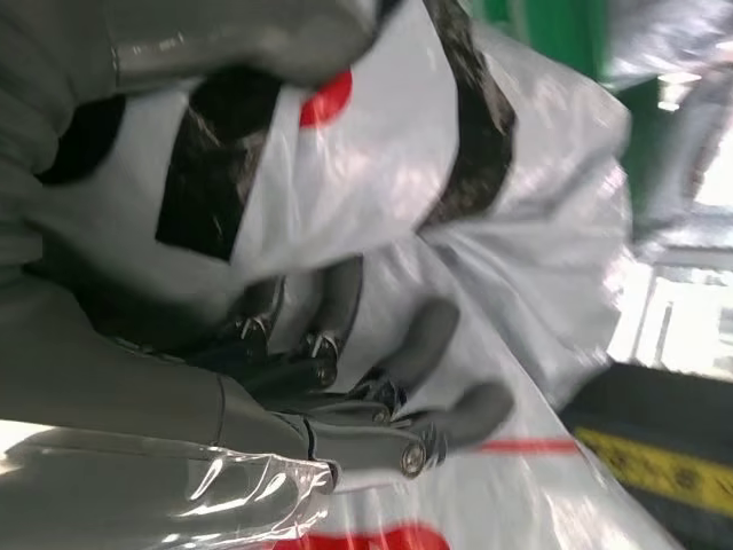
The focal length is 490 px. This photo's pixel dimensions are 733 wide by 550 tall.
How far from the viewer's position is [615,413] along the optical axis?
10.00 inches

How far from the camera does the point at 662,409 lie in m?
0.24

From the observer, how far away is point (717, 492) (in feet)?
0.69

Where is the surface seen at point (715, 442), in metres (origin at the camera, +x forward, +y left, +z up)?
(0.224, -0.164, -0.079)

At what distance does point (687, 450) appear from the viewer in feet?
0.74

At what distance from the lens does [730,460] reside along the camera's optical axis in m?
0.22

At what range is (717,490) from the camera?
8.30 inches

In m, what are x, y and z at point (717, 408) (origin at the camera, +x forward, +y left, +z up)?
(0.233, -0.171, -0.065)

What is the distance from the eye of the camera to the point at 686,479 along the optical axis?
219 mm

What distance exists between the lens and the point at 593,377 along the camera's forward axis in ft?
0.90

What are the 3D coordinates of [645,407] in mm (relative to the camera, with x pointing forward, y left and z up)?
(249, -145, -69)

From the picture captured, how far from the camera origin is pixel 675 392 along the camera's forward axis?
247 millimetres
